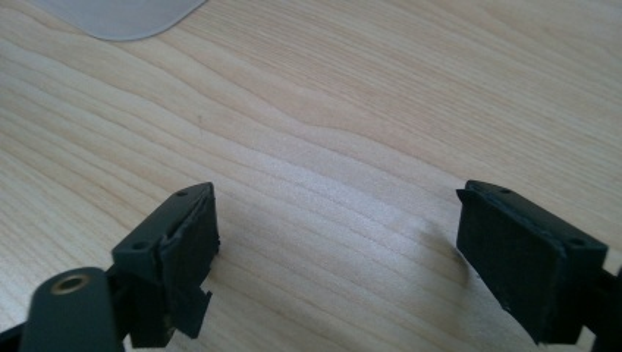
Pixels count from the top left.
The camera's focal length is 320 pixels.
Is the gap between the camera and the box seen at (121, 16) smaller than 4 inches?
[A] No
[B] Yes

A

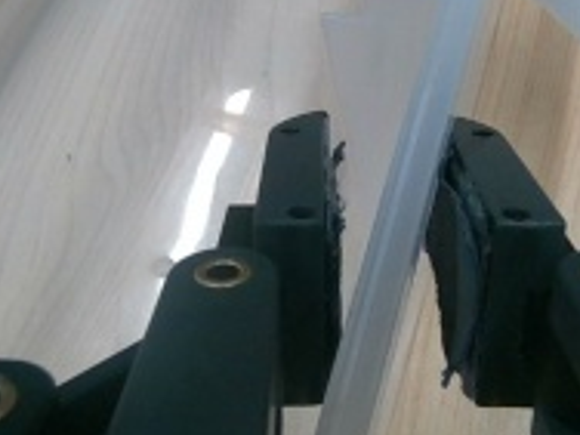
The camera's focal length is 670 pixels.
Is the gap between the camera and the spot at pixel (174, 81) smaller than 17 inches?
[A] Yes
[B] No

A

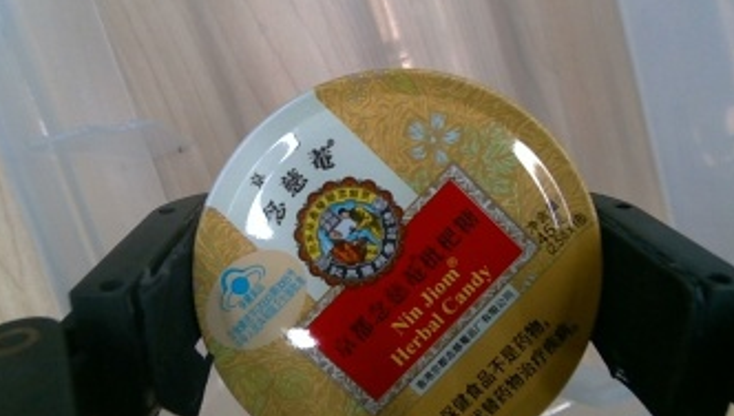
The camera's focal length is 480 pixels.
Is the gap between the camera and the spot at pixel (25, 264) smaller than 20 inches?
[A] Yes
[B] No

A

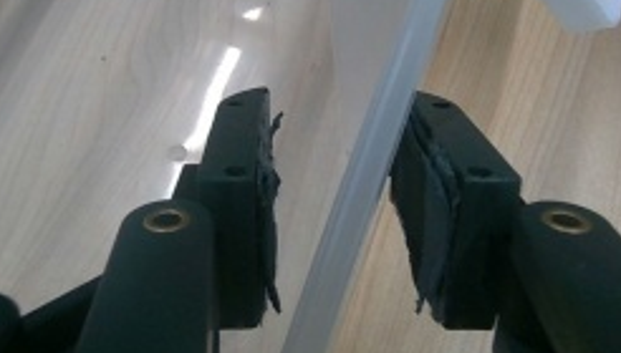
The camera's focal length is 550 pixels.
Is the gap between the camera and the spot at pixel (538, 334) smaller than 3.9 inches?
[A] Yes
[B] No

A

